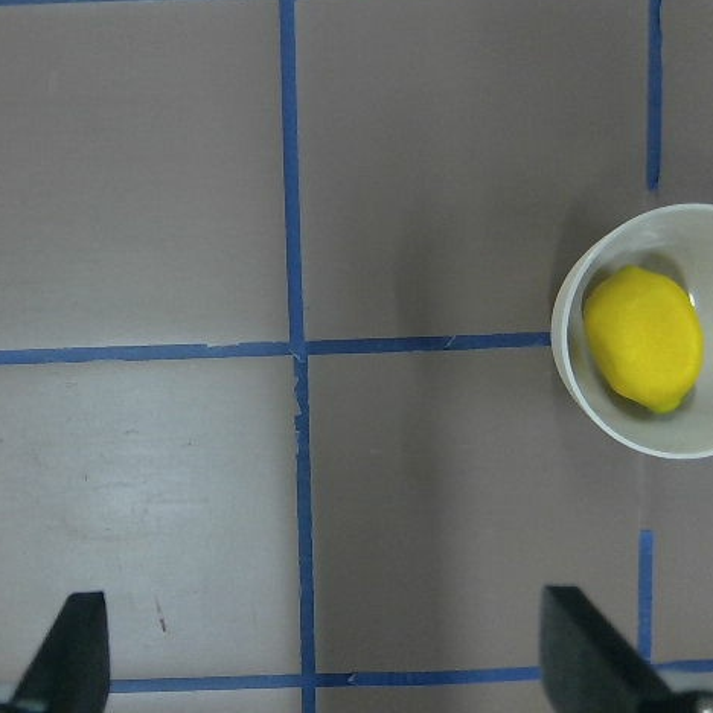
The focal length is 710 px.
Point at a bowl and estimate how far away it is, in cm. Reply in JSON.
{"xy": [692, 434], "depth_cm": 43.8}
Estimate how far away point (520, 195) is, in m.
0.477
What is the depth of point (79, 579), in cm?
50.0
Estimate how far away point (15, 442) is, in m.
0.492
